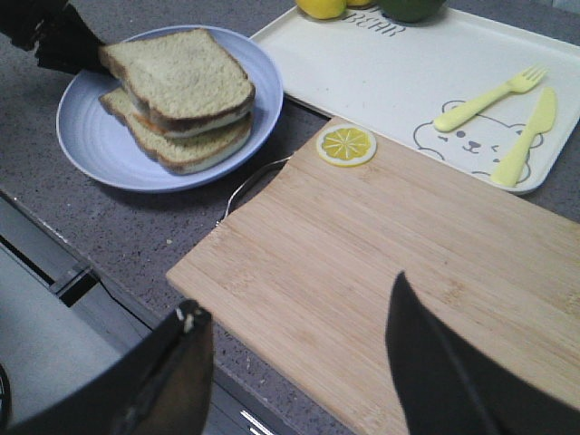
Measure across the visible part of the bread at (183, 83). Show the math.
True span: about 11.6 cm
Endpoints: (129, 94), (245, 72)
Span in the image = sqrt((245 - 129)^2 + (94 - 72)^2) = 118 px
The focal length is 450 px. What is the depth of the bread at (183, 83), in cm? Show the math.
Distance from the camera = focal length * true span / span in the image = 450 * 11.6 / 118 = 44.2 cm
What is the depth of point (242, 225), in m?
0.379
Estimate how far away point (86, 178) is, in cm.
44.7
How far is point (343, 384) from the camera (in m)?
0.294
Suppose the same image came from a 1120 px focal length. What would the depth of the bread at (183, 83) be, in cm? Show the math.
Distance from the camera = focal length * true span / span in the image = 1120 * 11.6 / 118 = 110.1 cm
